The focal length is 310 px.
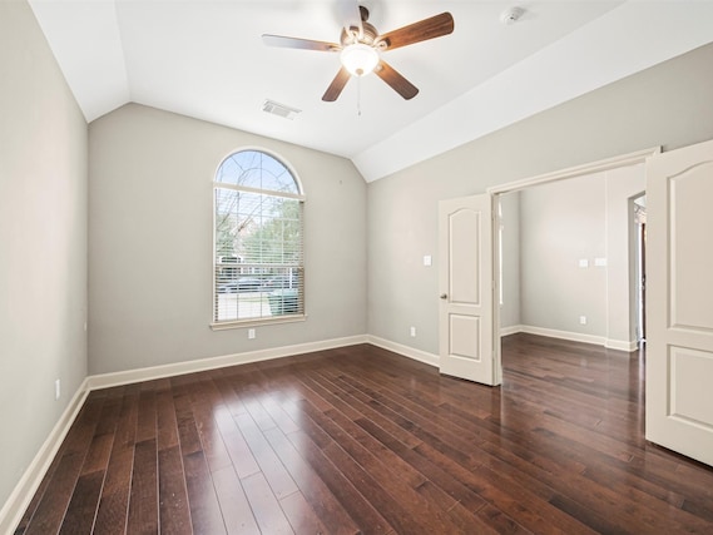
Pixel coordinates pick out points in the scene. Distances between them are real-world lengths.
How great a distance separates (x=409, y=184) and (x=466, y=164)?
1.03 m

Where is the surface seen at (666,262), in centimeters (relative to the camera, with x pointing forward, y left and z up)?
(205, -217, 4)

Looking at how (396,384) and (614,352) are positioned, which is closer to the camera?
(396,384)

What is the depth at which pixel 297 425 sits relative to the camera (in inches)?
102

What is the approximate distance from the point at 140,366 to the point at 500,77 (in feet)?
15.9

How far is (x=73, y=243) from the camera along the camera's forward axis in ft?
9.60

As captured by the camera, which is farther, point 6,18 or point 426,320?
point 426,320

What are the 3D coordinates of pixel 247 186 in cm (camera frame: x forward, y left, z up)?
(436, 148, 112)

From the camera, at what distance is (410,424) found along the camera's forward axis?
2.55 meters

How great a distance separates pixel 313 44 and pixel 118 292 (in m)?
3.26

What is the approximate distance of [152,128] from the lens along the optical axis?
3.75m

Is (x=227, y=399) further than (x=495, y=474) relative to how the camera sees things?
Yes

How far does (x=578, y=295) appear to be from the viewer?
206 inches

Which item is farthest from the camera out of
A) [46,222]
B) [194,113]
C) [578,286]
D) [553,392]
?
[578,286]

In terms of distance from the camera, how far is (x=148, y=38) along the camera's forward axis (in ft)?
8.50

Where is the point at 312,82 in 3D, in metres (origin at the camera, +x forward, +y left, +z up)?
(3.13, 0.42, 1.85)

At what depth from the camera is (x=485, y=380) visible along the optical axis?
131 inches

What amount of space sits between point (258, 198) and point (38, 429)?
10.4ft

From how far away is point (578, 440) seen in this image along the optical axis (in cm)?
222

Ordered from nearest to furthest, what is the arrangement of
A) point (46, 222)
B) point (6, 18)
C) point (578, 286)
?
point (6, 18)
point (46, 222)
point (578, 286)

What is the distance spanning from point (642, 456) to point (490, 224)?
7.35 ft

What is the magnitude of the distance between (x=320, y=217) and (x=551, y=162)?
10.5 ft

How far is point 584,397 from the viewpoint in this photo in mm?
2940
